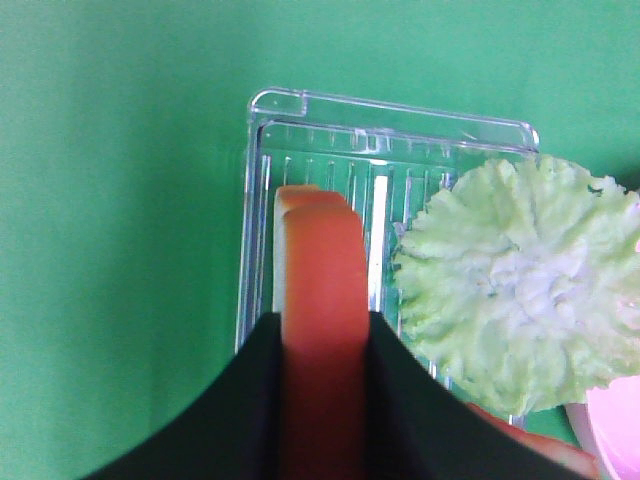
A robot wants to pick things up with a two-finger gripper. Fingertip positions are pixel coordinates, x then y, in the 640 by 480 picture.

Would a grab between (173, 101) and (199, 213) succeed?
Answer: No

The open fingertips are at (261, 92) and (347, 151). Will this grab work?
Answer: No

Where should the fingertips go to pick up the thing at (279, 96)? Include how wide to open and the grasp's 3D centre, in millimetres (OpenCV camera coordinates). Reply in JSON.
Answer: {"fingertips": [[289, 70], [321, 173]], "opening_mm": 46, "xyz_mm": [-5, -42, 217]}

